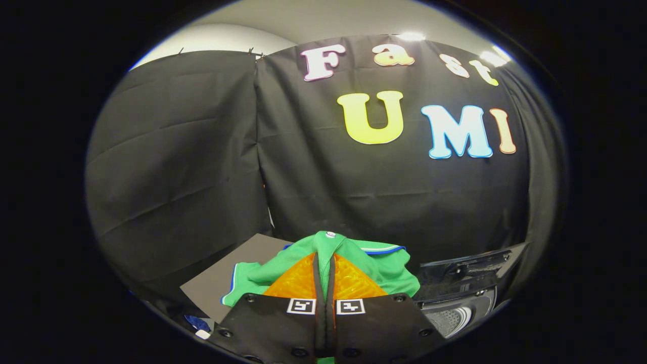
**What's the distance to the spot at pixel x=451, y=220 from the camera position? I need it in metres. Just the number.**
0.656

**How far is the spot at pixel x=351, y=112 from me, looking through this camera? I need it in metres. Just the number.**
0.718

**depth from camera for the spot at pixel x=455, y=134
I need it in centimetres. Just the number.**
56.6

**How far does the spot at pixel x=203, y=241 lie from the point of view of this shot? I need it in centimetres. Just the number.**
51.8

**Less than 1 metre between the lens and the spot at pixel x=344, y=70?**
yes

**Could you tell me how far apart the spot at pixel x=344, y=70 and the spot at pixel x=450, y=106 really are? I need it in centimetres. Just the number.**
59.4

